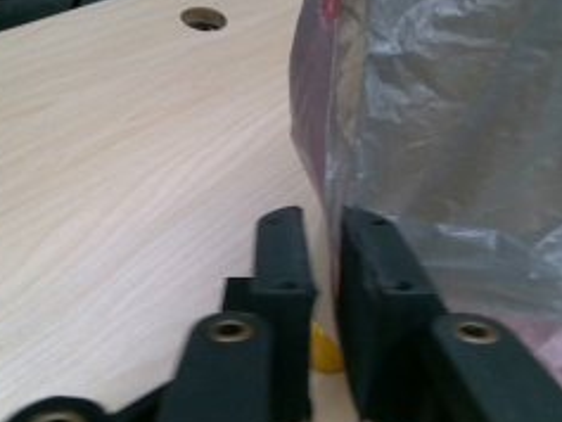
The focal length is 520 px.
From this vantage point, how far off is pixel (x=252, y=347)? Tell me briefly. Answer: Pixel (x=252, y=347) has a depth from the camera of 6.8 centimeters.
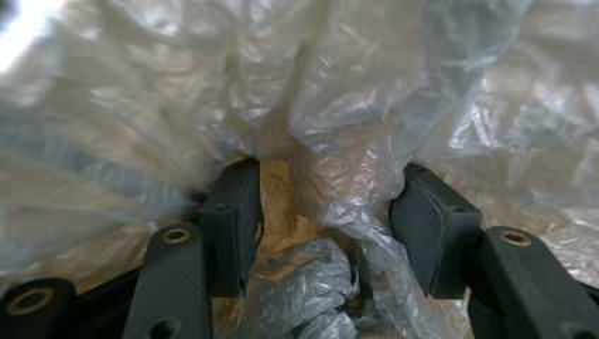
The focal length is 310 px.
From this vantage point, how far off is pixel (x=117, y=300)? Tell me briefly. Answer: Pixel (x=117, y=300) has a depth from the camera of 6.6 centimeters.
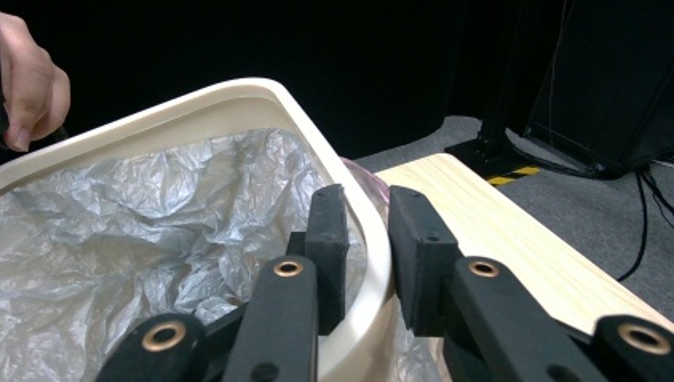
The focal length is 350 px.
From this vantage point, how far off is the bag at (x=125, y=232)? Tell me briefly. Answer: The bag at (x=125, y=232) has a depth from the camera of 19.9 centimeters.
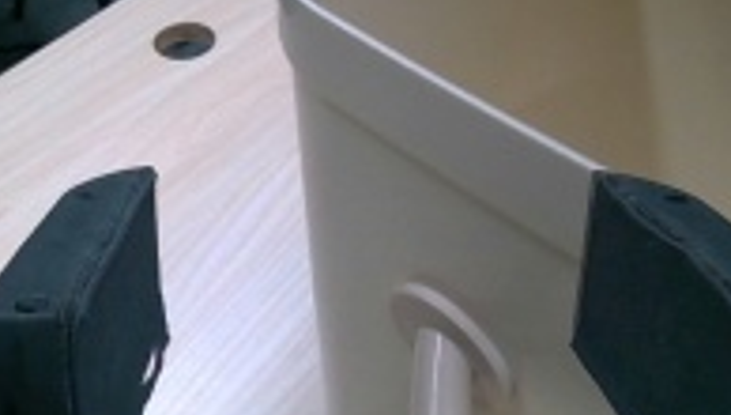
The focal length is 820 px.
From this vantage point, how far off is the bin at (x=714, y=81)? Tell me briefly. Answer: The bin at (x=714, y=81) has a depth from the camera of 28.9 centimeters.
